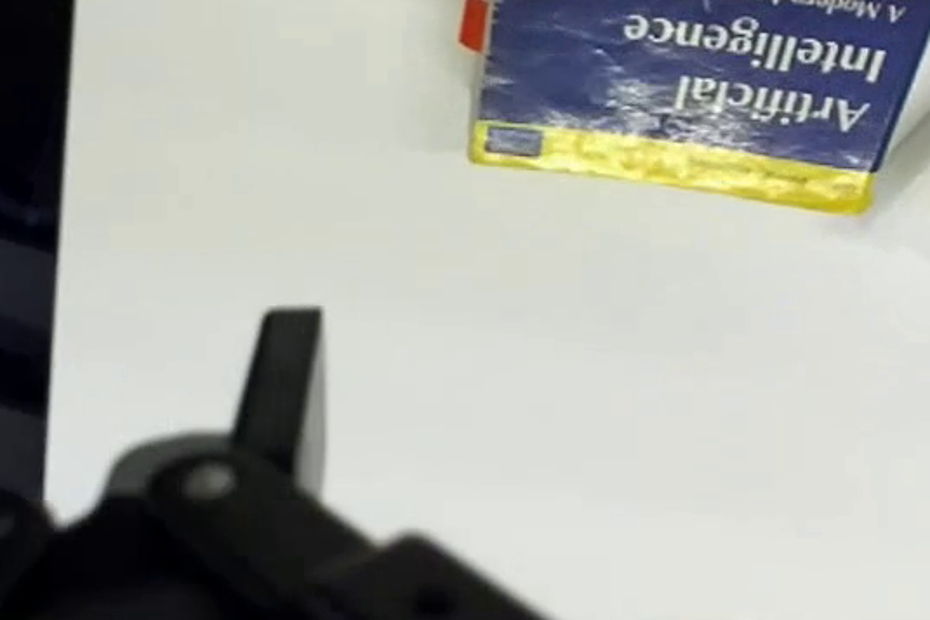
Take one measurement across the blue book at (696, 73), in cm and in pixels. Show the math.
Physical span ≈ 18.0 cm
Edges: (487, 44), (903, 103)
Apparent span = √((903 − 487)² + (103 − 44)²) = 420 px
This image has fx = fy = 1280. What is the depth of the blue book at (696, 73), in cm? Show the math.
Distance from the camera = focal length × physical span ÷ apparent span = 1280 × 18.0 ÷ 420 = 54.9 cm
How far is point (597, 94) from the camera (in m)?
0.560
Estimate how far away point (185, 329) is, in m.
0.727
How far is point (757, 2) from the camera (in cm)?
52.4
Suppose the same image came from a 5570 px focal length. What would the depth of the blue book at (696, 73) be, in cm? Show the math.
Distance from the camera = focal length × physical span ÷ apparent span = 5570 × 18.0 ÷ 420 = 238.7 cm
